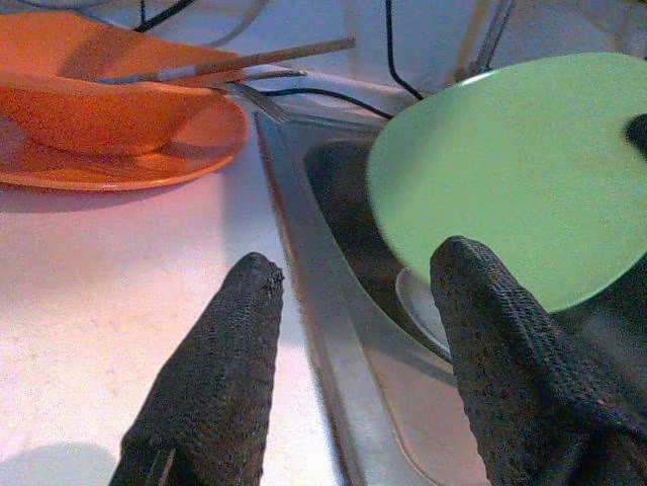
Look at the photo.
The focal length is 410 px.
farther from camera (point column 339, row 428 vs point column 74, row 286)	point column 74, row 286
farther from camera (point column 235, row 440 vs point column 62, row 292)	point column 62, row 292
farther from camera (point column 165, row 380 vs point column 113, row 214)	point column 113, row 214
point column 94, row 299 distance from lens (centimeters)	16.6
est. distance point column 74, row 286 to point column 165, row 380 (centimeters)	13.4
